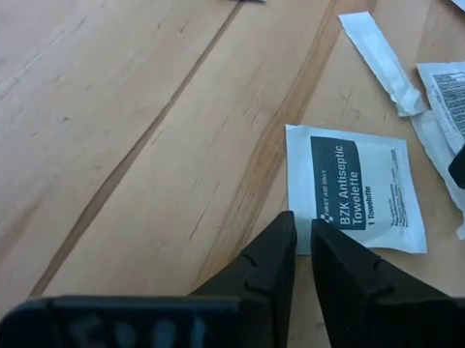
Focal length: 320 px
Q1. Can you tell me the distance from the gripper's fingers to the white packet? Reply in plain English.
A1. The white packet is located 0.025 metres from the end effector's fingertips.

